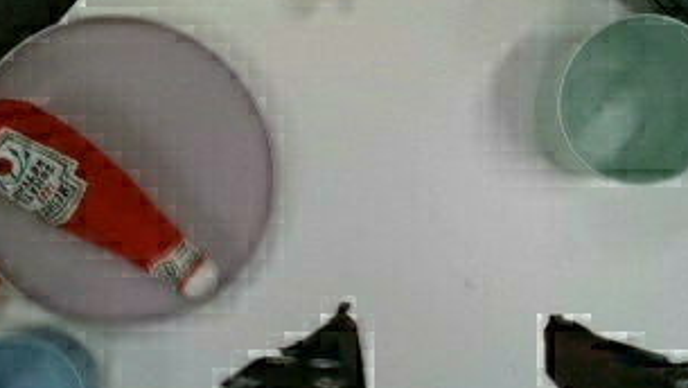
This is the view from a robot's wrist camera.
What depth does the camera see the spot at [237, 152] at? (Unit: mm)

565 mm

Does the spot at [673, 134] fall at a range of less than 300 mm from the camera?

No

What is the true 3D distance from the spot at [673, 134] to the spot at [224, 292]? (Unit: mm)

379 mm

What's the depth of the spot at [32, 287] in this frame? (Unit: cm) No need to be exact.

54 cm

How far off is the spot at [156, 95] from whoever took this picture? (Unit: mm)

564 mm

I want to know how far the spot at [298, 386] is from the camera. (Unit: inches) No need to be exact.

5 in

